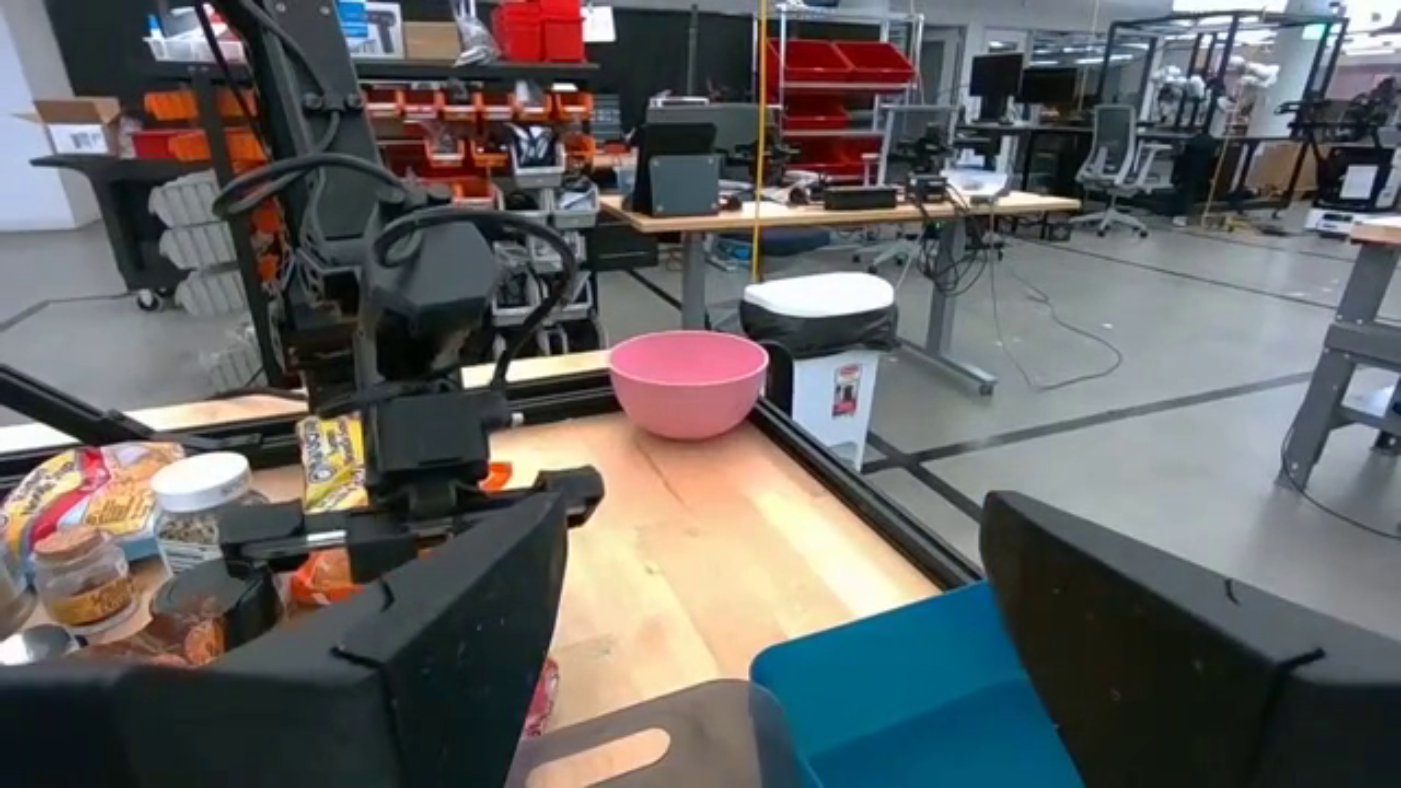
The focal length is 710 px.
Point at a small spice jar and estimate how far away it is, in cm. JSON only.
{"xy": [84, 587], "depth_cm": 41.2}
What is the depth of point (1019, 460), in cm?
236.7
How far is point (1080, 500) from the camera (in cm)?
215.3
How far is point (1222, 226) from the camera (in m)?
5.561
